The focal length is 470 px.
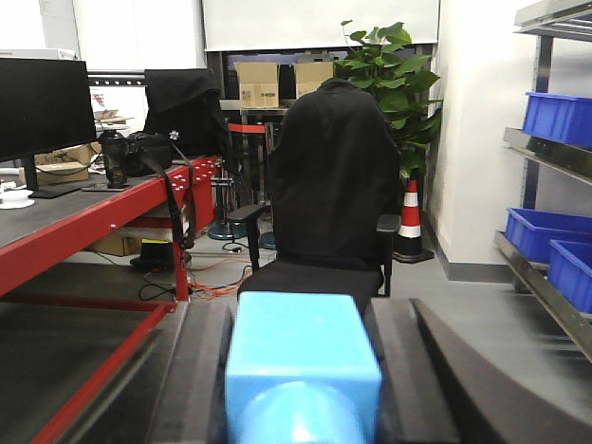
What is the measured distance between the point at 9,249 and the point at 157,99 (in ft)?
3.81

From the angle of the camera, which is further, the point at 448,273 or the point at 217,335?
the point at 448,273

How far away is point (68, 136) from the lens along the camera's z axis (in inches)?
66.97

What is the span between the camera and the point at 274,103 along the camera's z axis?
2.94m

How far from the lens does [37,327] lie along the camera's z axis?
7.270 ft

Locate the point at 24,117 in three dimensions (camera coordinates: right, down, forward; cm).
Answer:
(-87.1, -33.7, 151.1)

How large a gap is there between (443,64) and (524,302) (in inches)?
55.43

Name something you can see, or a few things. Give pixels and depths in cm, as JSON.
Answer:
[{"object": "block", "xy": [303, 346], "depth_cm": 8.6}, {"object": "conveyor", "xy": [79, 231], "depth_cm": 138.7}]

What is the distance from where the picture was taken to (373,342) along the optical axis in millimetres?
91

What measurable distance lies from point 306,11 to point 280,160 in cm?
143.2

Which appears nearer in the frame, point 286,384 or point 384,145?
point 286,384

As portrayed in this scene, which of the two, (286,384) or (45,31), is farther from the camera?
(45,31)

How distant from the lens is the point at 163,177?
1898 millimetres

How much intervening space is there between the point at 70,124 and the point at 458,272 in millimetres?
1999

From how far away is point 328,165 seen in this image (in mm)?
1910

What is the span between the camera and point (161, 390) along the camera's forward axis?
0.08 metres

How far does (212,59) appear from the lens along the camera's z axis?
313.2cm

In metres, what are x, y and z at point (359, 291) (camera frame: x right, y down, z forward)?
(0.225, 0.249, 1.688)
